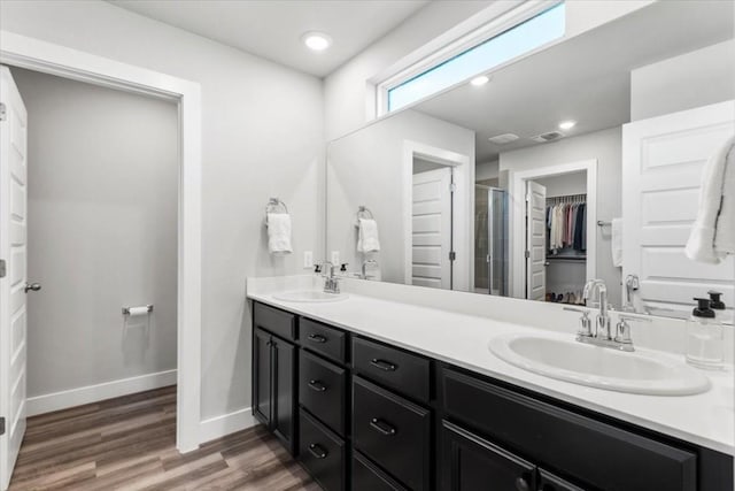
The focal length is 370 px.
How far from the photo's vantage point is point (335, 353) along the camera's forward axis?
1.60 meters

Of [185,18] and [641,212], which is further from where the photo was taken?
[185,18]

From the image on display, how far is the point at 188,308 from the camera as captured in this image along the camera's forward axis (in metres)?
2.16

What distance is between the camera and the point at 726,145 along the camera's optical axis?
2.80 ft

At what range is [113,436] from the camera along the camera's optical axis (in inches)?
90.4

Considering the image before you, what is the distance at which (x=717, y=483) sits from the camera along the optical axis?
2.22 feet

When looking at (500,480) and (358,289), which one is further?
(358,289)

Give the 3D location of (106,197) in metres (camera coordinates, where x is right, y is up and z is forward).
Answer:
(-2.00, 0.37, 2.84)

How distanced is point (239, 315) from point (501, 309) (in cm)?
161

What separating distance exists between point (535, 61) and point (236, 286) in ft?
6.66

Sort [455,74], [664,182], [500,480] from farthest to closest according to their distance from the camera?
[455,74] > [664,182] > [500,480]

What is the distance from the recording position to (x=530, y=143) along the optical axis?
5.17ft

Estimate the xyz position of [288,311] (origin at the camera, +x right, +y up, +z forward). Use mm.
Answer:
(-412, -343, 1941)

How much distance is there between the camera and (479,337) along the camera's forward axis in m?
1.35

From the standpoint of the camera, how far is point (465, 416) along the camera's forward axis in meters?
1.08

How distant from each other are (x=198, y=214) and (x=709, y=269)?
7.58 ft

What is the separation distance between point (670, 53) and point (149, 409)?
345 cm

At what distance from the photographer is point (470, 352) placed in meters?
1.16

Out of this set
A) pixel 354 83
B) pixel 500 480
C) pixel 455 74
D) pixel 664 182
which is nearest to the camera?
pixel 500 480

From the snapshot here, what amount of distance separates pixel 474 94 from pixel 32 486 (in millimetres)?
2869

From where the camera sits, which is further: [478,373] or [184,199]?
[184,199]

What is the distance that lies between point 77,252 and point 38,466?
1.40 meters

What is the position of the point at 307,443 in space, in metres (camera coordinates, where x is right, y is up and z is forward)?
(-0.29, -0.96, 1.80)
